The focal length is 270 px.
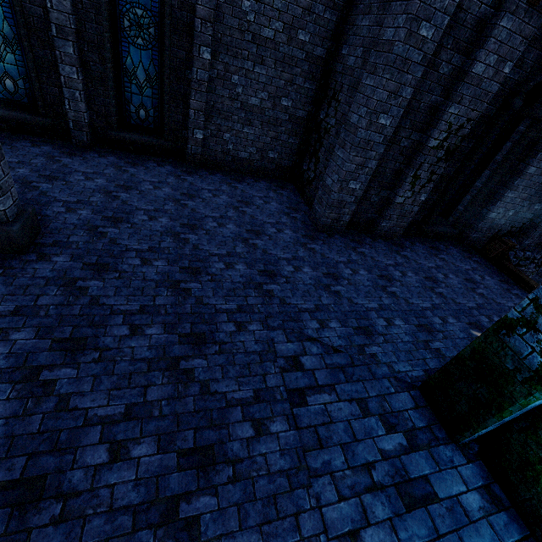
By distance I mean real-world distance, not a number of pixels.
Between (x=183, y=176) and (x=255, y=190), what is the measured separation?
2157 millimetres

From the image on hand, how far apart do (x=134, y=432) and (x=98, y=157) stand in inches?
293

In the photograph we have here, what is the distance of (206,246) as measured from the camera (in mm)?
5660

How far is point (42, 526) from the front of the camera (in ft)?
7.35

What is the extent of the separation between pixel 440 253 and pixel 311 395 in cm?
708

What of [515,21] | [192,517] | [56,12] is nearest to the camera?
[192,517]

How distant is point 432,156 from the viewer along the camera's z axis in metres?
6.72

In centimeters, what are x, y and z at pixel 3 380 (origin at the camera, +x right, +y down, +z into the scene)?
(-290, 119, 294)

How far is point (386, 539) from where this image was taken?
2773 millimetres

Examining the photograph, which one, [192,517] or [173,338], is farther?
[173,338]

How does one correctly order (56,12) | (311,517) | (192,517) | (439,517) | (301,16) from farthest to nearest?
(301,16), (56,12), (439,517), (311,517), (192,517)

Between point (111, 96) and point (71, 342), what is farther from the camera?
point (111, 96)

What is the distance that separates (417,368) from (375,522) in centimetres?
244

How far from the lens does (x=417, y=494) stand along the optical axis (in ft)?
10.4

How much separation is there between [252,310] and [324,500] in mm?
2648

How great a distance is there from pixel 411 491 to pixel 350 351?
1.85 metres

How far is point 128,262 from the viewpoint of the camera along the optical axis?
4.75 m

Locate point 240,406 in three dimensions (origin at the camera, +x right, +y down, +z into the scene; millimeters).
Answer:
(-386, 1687, 3385)

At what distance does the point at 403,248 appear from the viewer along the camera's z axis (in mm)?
8070

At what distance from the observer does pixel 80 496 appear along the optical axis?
2428 mm

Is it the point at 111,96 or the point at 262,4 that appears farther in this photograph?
the point at 111,96

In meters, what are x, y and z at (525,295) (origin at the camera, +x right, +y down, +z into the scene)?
(7.34, 0.70, 7.82)

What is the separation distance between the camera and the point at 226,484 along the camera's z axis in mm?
2758
